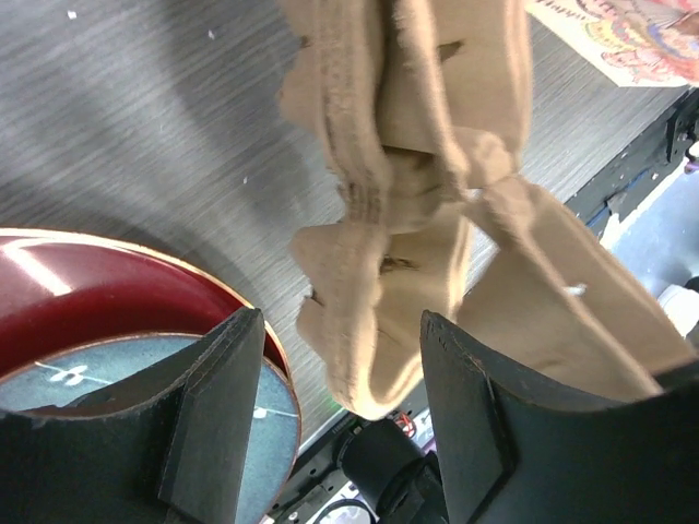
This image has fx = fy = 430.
which nearer the spot at <582, 185> or the spot at <352, 314>	The spot at <352, 314>.
the spot at <150, 344>-the spot at <499, 293> closer to camera	The spot at <499, 293>.
depth reading for the spot at <612, 352>	11.6 cm.
more distant of the spot at <228, 297> / the spot at <334, 199>	The spot at <334, 199>.
